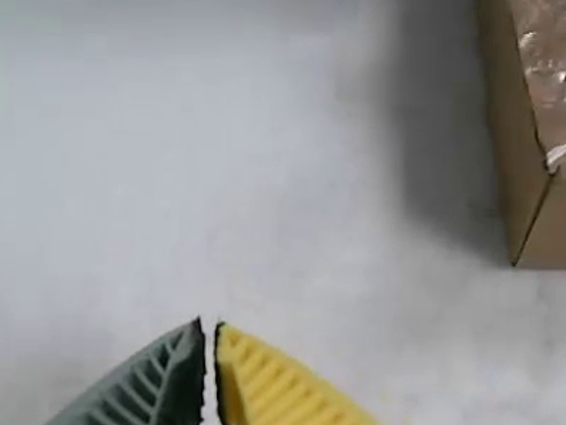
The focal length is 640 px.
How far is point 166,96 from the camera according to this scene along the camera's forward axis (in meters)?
0.251

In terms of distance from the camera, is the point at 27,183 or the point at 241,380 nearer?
the point at 241,380

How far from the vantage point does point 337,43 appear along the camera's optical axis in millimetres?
255

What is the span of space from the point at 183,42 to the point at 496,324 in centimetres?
16.2

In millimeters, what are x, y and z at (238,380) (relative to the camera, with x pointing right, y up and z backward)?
(-8, -30, -113)

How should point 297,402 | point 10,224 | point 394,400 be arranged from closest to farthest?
1. point 297,402
2. point 394,400
3. point 10,224

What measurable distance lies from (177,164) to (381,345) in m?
0.098

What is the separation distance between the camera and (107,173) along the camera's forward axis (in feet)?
0.776

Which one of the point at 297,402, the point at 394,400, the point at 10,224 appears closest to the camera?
the point at 297,402

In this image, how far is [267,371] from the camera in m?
0.114

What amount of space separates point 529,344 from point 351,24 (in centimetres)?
13.8

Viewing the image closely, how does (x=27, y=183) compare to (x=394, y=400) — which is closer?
(x=394, y=400)

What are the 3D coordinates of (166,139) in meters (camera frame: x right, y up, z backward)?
(-0.044, 0.028, -0.241)

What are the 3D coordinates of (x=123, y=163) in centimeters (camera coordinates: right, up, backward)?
(-6.0, 1.8, -23.8)

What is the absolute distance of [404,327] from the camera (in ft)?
0.650

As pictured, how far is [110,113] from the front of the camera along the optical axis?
25.0 centimetres

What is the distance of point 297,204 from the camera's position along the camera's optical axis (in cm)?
22.2

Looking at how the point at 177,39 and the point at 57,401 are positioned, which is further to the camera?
the point at 177,39

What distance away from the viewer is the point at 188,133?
0.793ft

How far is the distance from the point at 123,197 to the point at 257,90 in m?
0.066

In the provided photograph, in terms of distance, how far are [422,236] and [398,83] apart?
63mm

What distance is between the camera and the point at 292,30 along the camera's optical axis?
0.261 metres

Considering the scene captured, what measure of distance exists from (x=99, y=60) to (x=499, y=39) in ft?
0.507
